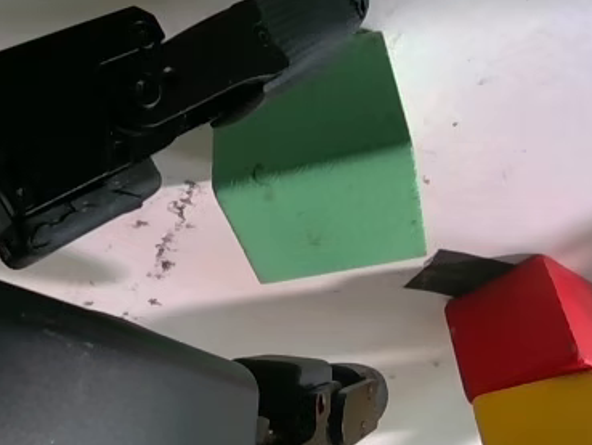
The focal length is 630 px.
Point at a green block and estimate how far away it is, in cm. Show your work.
Position in the image: (315, 174)
Endpoints: (213, 177), (409, 141)
Span in pixels = √((409 - 213)² + (177 - 141)²) = 199 px
True span ≈ 4.7 cm
Depth = focal length × true span / span in pixels = 630 × 4.7 / 199 = 14.9 cm
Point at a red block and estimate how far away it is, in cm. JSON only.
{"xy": [536, 325], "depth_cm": 23.7}
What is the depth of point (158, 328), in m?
0.303
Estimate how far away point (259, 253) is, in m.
0.173
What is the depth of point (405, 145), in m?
0.143
